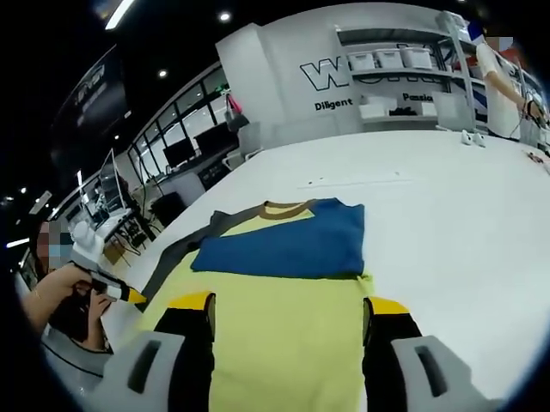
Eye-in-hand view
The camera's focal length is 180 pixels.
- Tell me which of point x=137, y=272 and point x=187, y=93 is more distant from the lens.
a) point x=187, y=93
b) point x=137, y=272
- a) point x=187, y=93
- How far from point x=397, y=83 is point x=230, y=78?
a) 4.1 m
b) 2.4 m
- b) 2.4 m
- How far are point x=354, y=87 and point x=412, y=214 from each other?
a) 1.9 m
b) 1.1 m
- a) 1.9 m
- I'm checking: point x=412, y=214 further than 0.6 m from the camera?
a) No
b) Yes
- a) No
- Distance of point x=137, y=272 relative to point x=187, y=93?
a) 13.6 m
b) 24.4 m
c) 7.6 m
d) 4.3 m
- d) 4.3 m
